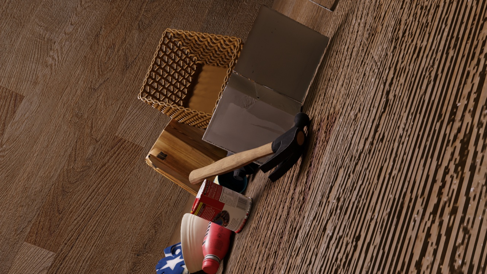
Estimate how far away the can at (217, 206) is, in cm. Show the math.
Opposite edges: (196, 195), (247, 217)
Physical size across the view ≈ 12.8 cm
Size in the image = √((247 - 196)² + (217 - 195)²) = 56 px
Focal length ≈ 350 px
Distance = focal length × physical size / size in the image = 350 × 12.8 / 56 = 80.0 cm
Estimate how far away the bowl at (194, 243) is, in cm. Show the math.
Opposite edges: (196, 216), (188, 271)
Physical size across the view ≈ 14.6 cm
Size in the image = √((196 - 188)² + (271 - 216)²) = 56 px
Distance = focal length × physical size / size in the image = 350 × 14.6 / 56 = 91.2 cm
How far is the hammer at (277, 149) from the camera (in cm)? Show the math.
Opposite edges: (190, 182), (309, 117)
Physical size across the view ≈ 27.1 cm
Size in the image = √((309 - 190)² + (182 - 117)²) = 136 px
Distance = focal length × physical size / size in the image = 350 × 27.1 / 136 = 69.7 cm
